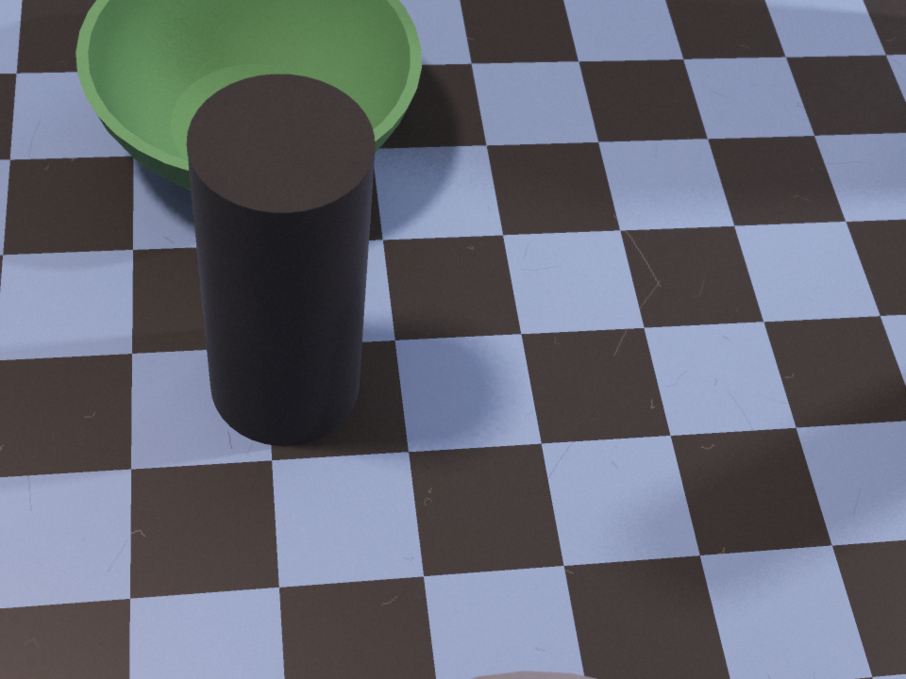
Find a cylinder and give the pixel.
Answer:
(282, 252)

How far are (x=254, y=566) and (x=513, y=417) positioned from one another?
7.3cm

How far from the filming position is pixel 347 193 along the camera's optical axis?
0.26 m

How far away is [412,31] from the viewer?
366 mm

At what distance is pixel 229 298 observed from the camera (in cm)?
28.3

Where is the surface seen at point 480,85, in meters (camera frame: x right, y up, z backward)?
(0.008, 0.074, -0.401)

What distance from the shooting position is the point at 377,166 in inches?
14.94

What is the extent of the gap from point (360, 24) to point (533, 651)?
0.594 ft

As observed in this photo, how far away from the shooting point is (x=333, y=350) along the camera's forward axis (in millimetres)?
301

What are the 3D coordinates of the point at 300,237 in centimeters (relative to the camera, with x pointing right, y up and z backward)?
(-2.9, 2.0, -26.3)

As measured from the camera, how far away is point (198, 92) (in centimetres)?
38.4

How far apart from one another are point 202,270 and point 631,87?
0.17 m

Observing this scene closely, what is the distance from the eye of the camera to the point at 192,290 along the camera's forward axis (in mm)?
350

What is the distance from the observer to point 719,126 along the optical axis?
1.314 feet

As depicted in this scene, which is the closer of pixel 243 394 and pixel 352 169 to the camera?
pixel 352 169

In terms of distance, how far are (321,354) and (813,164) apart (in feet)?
0.56

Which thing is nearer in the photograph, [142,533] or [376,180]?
[142,533]

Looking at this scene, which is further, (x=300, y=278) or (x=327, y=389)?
(x=327, y=389)
